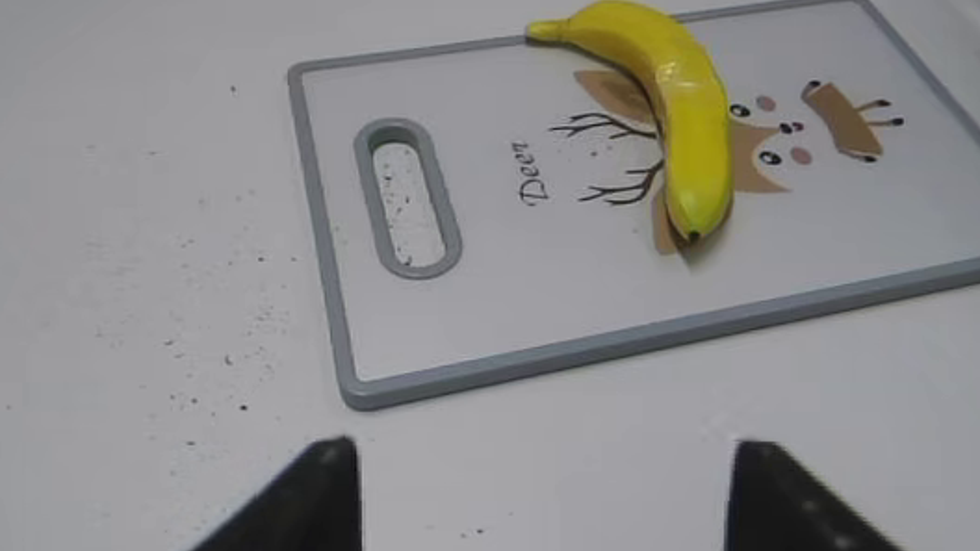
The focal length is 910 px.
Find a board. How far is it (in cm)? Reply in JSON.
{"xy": [489, 351], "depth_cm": 40.7}
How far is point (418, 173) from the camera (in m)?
0.478
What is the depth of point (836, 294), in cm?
43.5
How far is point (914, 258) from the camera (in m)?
0.453
